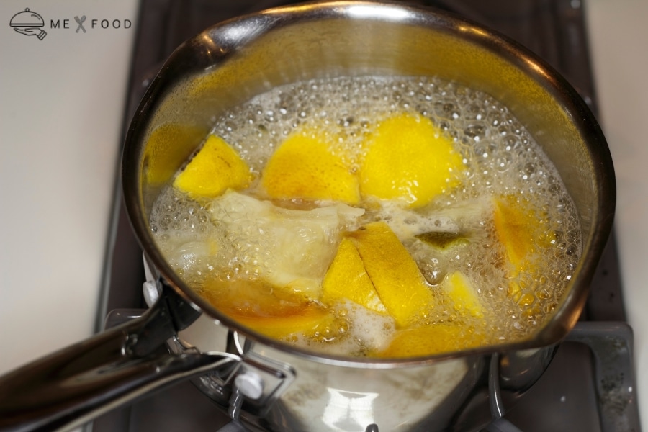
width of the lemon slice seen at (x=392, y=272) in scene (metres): 0.016
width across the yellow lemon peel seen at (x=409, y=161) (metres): 0.039
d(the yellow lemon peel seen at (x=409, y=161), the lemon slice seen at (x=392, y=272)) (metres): 0.057
